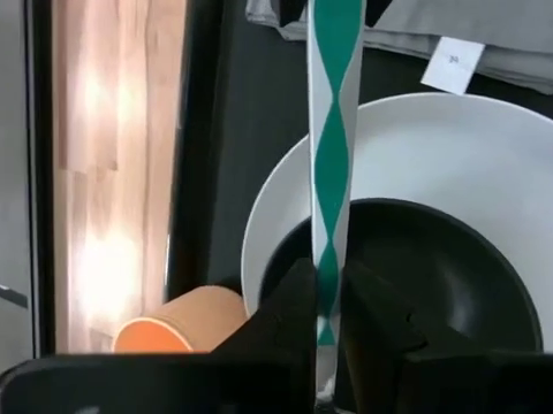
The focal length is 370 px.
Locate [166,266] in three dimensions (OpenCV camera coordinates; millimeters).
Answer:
(-100, 54, 345)

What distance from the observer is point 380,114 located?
24.5 centimetres

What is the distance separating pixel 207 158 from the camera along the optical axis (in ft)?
1.081

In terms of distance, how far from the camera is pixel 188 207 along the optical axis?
13.33 inches

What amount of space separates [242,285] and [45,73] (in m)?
0.314

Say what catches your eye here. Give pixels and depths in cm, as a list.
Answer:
- folded grey napkin (521, 40): 21.1 cm

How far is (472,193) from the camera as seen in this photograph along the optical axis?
0.778 feet

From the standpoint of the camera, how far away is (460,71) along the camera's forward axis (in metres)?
0.216

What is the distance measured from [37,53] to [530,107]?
1.473ft

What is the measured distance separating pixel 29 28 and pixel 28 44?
0.052 ft

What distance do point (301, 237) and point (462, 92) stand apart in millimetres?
128

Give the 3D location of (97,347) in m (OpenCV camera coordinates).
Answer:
(-0.201, 0.159, 0.426)

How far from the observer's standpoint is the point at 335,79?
0.088 meters

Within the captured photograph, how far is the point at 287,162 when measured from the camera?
10.67 inches

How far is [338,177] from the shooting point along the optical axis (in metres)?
0.096

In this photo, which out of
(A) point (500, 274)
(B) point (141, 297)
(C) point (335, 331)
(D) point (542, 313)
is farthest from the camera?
(B) point (141, 297)

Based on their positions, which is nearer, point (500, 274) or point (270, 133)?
point (500, 274)

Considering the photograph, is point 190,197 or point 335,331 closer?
point 335,331
